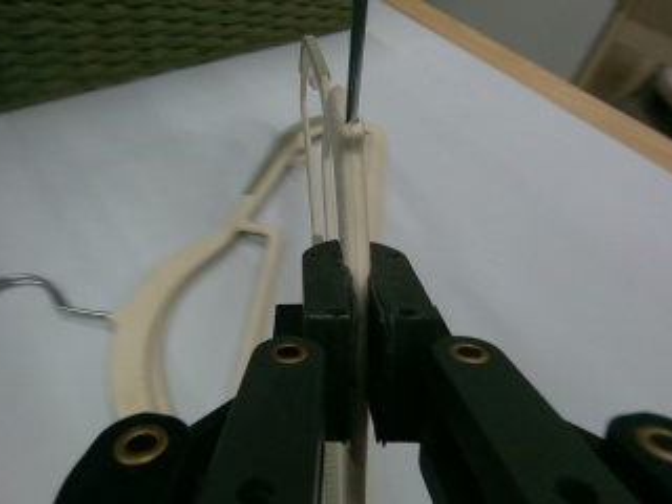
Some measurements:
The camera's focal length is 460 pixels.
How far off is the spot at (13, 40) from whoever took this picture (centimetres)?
30.1
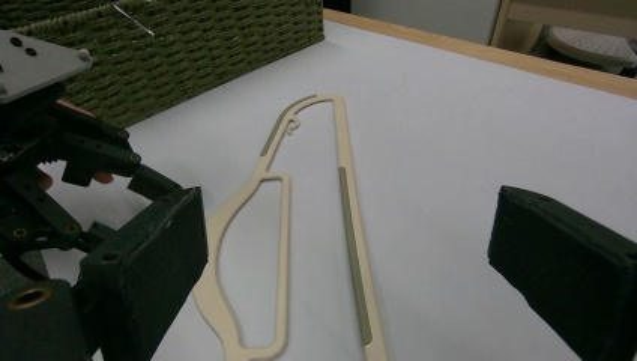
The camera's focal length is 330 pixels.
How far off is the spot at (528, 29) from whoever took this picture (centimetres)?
150.8
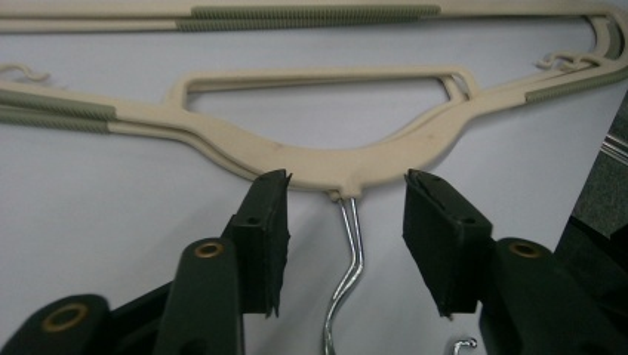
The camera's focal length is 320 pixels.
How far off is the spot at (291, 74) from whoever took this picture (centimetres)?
17.1
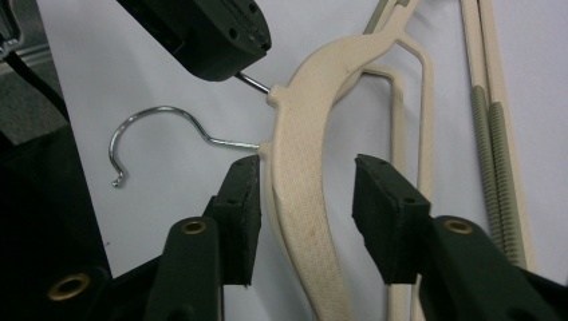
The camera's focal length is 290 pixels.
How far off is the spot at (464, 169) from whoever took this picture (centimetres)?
15.4
